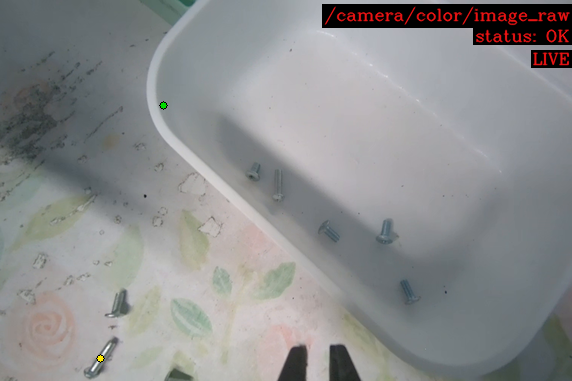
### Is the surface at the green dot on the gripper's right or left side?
left

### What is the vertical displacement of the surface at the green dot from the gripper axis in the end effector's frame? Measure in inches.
2.8 up

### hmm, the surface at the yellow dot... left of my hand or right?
left

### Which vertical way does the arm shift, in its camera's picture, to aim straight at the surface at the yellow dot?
down

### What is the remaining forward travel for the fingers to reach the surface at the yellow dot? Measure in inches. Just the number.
2.1

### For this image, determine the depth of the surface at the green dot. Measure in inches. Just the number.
5.7

